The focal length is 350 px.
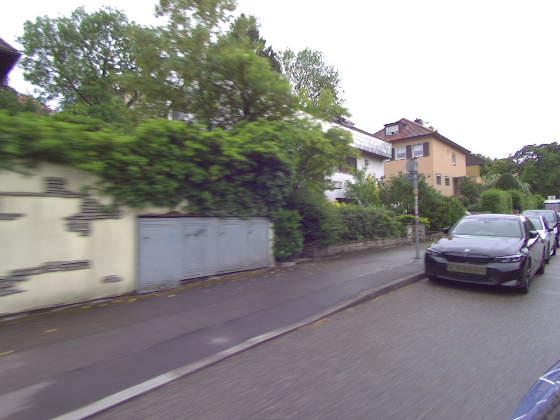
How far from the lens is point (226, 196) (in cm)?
737

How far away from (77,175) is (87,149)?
421 mm

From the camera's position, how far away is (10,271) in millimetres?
4629

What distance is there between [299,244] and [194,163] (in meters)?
3.74

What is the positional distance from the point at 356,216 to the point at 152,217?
710 cm

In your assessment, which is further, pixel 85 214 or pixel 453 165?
pixel 453 165

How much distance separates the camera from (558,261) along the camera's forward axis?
10483 mm

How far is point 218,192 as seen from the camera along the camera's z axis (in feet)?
23.7

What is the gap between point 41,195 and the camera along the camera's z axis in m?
4.96

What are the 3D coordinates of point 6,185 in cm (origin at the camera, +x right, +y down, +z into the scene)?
(-374, -32, 465)

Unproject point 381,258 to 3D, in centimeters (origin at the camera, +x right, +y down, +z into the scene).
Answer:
(294, 134, 1016)

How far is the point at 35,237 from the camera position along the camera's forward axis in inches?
192

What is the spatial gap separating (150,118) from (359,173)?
15.7 meters

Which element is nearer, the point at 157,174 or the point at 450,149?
the point at 157,174

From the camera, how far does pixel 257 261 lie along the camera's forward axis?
26.8 feet

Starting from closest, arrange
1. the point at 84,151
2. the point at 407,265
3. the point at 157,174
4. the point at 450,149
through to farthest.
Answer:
the point at 84,151 < the point at 157,174 < the point at 407,265 < the point at 450,149

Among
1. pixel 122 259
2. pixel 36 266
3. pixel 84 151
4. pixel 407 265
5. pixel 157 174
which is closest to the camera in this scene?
pixel 36 266

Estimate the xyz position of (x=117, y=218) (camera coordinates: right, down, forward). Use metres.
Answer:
(-2.74, 0.14, 5.78)

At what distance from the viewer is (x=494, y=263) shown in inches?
255

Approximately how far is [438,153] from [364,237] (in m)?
26.0

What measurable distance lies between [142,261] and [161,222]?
743mm

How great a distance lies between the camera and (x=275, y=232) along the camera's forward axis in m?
8.74

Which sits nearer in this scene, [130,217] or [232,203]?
[130,217]
